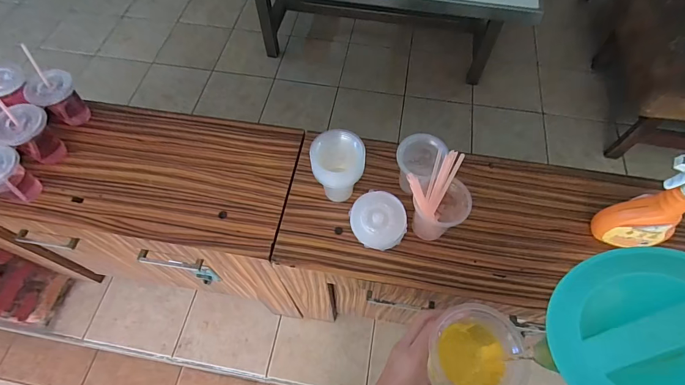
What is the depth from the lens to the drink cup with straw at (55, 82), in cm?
73.8
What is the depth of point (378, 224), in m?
0.622
